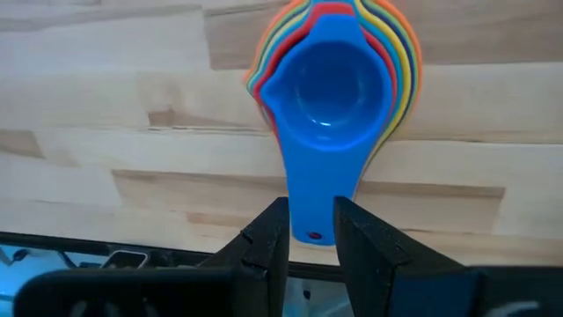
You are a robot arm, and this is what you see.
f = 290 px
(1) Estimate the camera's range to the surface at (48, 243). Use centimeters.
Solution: 34.0
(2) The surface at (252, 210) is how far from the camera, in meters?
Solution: 0.264
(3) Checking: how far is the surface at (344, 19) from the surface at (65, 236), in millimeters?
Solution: 384
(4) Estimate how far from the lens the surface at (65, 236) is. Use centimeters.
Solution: 33.1
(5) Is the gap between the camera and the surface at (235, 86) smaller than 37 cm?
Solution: Yes.
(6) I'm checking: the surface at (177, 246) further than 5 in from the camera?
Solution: Yes.
